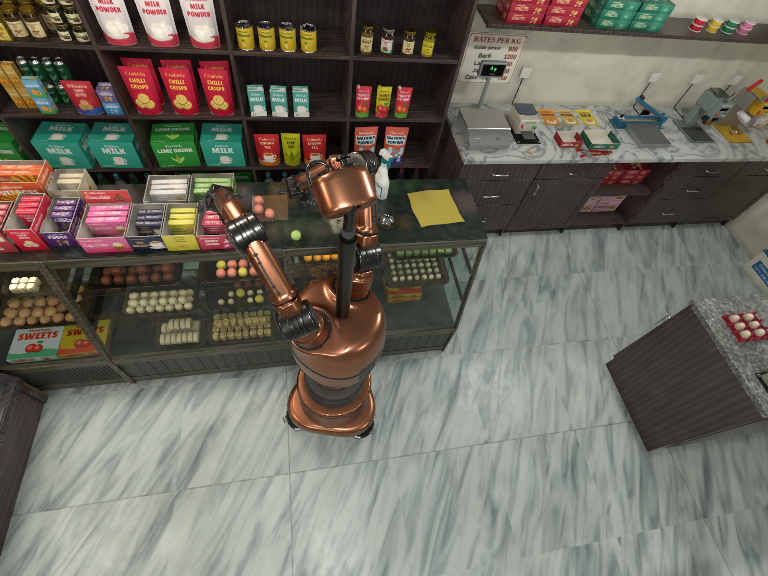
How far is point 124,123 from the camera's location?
261.6 cm

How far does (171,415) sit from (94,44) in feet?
6.70

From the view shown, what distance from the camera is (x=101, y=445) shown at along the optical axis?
2.24 m

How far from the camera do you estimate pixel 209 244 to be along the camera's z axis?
5.742 ft

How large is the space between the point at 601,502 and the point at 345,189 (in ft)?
8.31

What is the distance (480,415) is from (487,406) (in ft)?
0.27

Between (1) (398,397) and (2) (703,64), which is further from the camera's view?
(2) (703,64)

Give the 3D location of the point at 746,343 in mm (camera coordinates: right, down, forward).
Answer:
(1922, 294, 2111)

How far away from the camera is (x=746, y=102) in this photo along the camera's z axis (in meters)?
3.04

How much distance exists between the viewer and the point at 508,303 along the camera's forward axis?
10.228 ft

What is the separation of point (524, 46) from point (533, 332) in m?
2.01

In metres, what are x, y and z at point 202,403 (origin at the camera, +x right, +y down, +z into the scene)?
(-1.109, 0.706, 2.432)

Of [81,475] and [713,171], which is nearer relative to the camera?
[81,475]

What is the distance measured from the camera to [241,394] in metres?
2.49

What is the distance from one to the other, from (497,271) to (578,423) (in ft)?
4.15

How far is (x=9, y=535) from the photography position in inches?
77.94

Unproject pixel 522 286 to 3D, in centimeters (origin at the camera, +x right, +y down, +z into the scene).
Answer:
(112.2, -1.2, 322.6)

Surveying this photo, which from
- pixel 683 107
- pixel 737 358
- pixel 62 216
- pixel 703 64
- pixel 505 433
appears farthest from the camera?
pixel 683 107

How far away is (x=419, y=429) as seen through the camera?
2507mm

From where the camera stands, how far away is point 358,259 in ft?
4.62

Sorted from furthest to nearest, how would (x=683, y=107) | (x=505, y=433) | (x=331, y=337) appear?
1. (x=683, y=107)
2. (x=505, y=433)
3. (x=331, y=337)

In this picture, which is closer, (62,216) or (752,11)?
(62,216)

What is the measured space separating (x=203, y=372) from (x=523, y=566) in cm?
215.6
